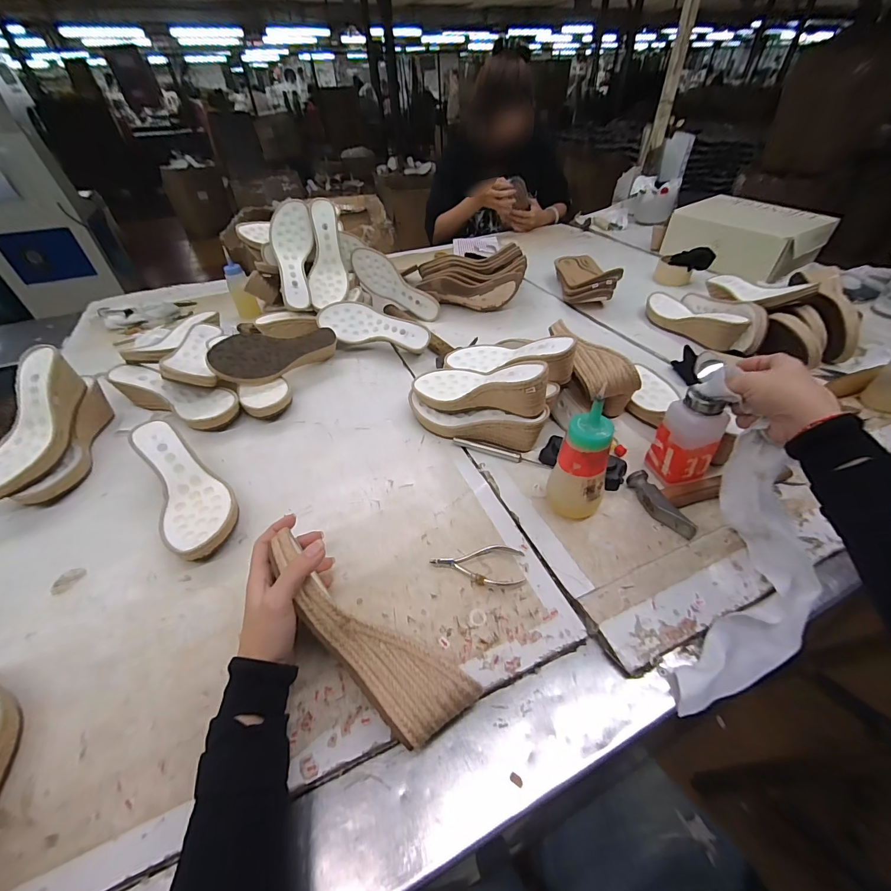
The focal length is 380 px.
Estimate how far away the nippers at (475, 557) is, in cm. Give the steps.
Opposite edges: (438, 558), (522, 557)
Actual size ≈ 9.2 cm
Apparent size = √((522 − 438)² + (558 − 557)²) = 84 px
Distance from the camera = focal length × actual size / apparent size = 380 × 9.2 / 84 = 41.6 cm
